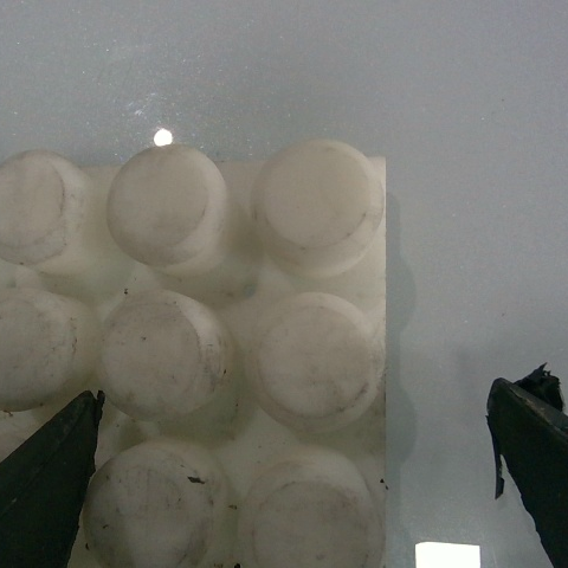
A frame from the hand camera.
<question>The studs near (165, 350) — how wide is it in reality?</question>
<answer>0.027 m</answer>
